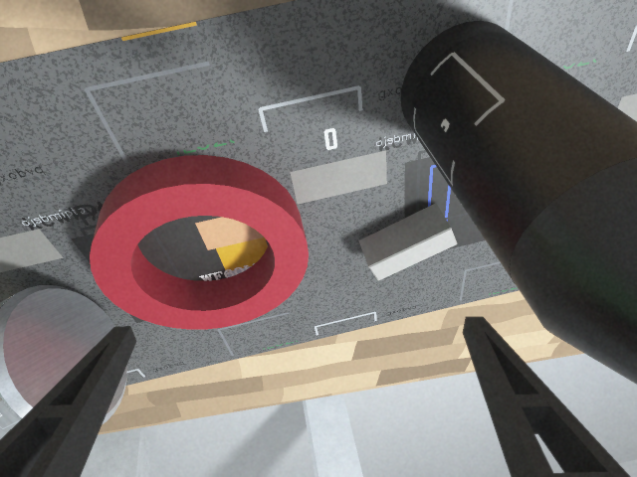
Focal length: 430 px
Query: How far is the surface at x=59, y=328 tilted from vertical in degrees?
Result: 0 deg
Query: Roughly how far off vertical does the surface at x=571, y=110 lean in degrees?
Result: 0 deg
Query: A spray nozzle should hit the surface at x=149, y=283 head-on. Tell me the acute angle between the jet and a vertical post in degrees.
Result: 90 deg
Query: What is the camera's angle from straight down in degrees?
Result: 45 deg
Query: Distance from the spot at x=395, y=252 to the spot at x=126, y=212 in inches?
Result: 6 in
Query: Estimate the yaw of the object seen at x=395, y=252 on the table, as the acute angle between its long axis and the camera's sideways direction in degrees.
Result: 27 deg
